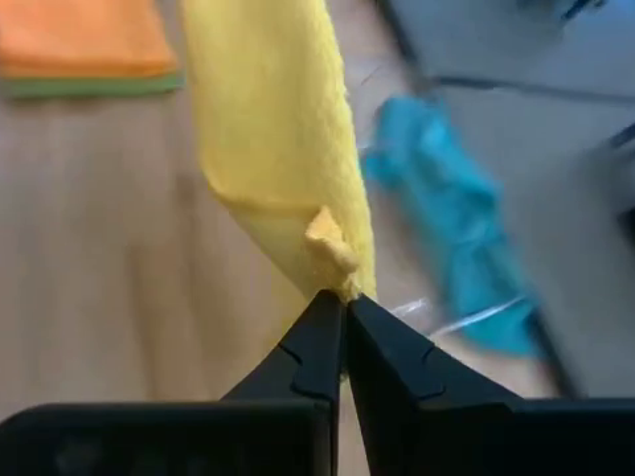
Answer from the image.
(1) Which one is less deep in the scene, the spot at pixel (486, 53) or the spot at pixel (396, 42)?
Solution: spot at pixel (396, 42)
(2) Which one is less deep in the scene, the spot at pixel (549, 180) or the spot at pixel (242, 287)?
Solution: spot at pixel (242, 287)
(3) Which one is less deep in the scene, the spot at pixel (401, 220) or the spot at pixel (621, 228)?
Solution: spot at pixel (401, 220)
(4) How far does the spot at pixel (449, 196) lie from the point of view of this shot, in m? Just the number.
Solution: 0.468
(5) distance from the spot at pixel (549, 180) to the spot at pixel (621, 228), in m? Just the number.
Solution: 0.517
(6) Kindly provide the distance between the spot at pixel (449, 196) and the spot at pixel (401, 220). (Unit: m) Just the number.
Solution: 0.057
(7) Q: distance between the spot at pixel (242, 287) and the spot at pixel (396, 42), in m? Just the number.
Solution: 0.449
